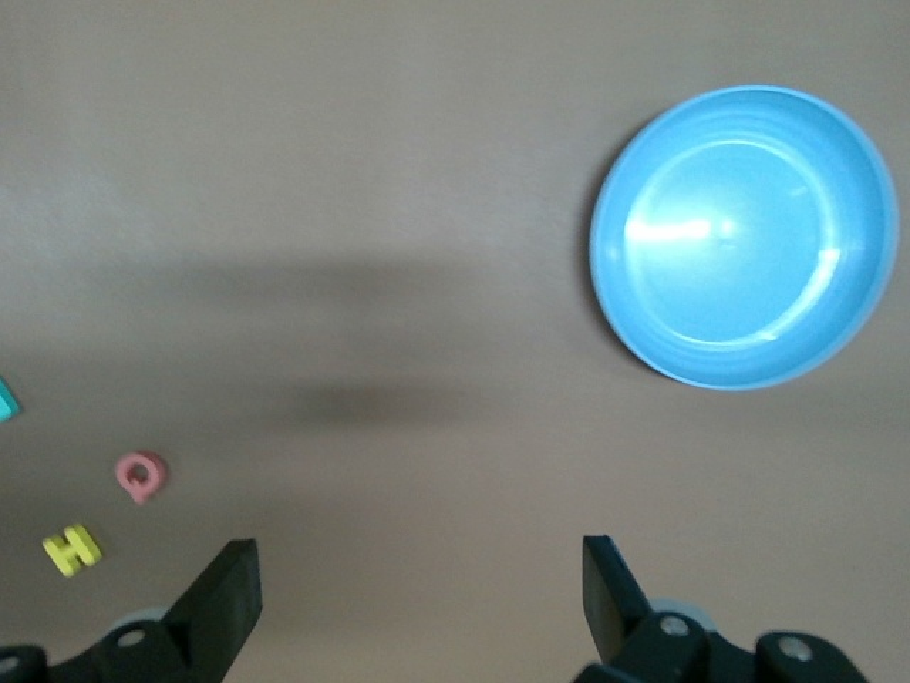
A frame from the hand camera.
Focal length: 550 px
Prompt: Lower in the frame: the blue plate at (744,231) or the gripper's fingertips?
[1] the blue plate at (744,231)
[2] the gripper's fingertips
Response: 2

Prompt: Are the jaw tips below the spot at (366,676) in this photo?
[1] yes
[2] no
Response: 2

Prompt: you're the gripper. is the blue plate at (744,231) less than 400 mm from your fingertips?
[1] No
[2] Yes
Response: 2

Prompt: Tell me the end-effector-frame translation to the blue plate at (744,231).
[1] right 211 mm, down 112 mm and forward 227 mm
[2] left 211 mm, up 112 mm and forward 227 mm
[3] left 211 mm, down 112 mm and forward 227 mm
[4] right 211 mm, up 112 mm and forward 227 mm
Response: 4

